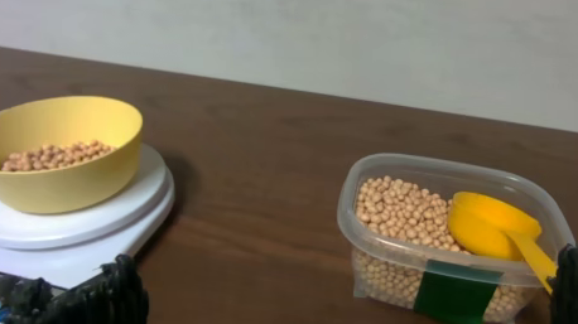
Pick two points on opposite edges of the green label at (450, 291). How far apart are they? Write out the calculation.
Physical size: about 4.4 cm
Edges: (422, 282), (487, 303)
Apparent size = sqrt((487 - 422)^2 + (303 - 282)^2) = 68 px
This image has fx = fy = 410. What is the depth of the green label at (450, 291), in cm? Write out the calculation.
Depth = focal length * physical size / apparent size = 410 * 4.4 / 68 = 26.5 cm
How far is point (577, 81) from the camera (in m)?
0.58
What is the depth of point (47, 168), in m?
0.31
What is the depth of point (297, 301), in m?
0.30
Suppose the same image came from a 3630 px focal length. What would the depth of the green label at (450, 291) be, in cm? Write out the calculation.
Depth = focal length * physical size / apparent size = 3630 * 4.4 / 68 = 234.9 cm
